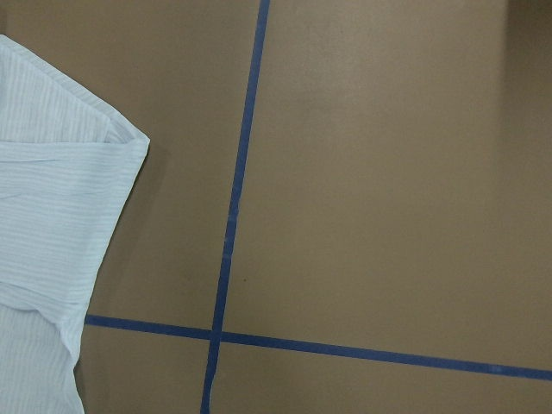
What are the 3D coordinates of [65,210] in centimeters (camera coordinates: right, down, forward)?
(-20.6, 0.5, 39.0)

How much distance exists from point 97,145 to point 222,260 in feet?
0.554

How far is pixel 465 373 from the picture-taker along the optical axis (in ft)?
1.299

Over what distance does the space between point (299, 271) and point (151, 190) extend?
16.9 cm

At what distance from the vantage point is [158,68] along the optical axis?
40.8 centimetres

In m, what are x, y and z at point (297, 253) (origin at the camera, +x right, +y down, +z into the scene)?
(0.020, 0.047, 0.399)

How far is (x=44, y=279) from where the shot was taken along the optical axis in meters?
0.380

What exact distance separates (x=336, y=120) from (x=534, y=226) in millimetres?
230

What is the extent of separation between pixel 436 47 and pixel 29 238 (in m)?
0.455

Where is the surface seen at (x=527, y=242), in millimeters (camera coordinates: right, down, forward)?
(256, 38, 406)

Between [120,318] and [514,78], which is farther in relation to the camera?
[514,78]

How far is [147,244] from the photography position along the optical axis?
1.297 feet

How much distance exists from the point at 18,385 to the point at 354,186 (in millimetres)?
379

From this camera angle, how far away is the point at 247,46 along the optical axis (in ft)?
1.354

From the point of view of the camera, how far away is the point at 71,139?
0.399 metres

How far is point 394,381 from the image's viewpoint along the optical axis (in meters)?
0.394

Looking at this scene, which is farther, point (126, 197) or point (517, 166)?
point (517, 166)

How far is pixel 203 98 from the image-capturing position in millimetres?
408

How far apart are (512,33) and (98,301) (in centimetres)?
50.8

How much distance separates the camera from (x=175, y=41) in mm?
411

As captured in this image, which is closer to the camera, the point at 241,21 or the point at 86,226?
the point at 86,226
